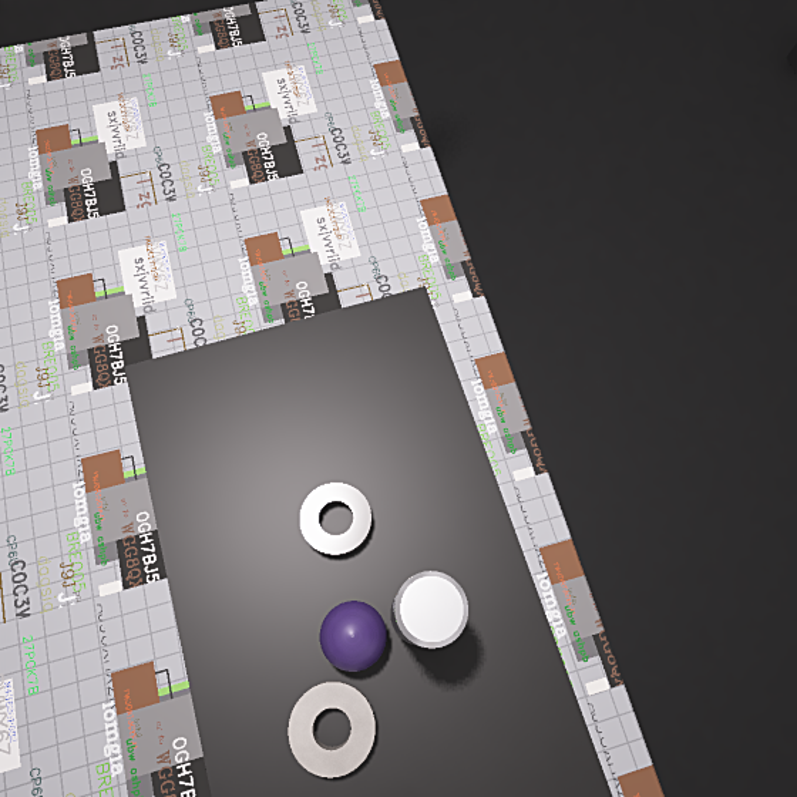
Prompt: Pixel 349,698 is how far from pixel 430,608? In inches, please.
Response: 6

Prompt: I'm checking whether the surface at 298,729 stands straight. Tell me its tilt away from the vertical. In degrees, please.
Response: 90

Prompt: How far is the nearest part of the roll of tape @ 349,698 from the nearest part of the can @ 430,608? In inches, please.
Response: 2

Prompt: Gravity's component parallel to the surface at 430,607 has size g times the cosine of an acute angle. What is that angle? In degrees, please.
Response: 90

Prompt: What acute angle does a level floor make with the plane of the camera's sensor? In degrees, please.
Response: 19

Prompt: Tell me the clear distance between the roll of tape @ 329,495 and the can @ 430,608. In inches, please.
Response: 2

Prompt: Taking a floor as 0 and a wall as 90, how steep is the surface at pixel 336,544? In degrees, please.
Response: 0

